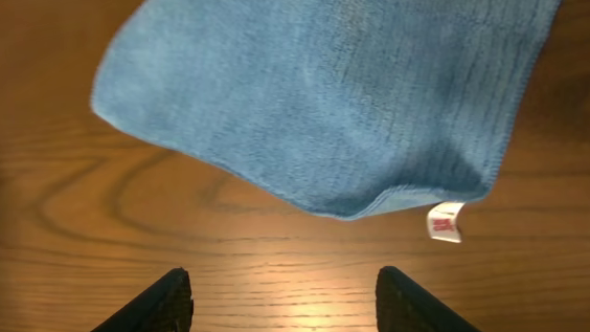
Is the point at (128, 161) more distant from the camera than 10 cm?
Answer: Yep
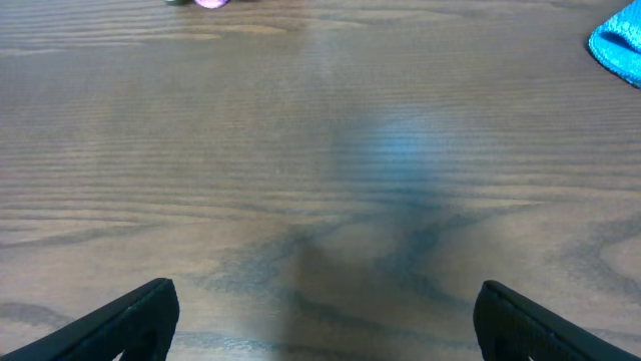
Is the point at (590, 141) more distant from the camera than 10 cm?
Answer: Yep
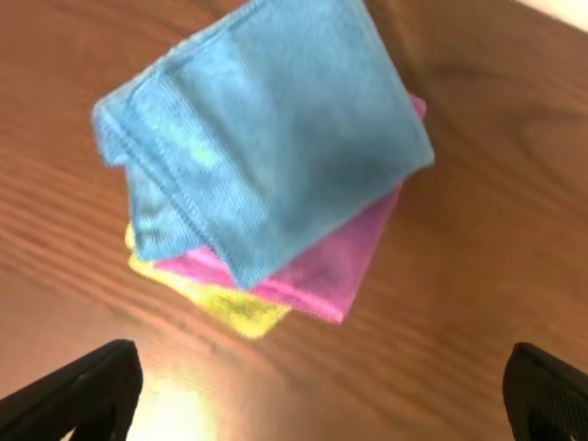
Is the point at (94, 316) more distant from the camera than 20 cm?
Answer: Yep
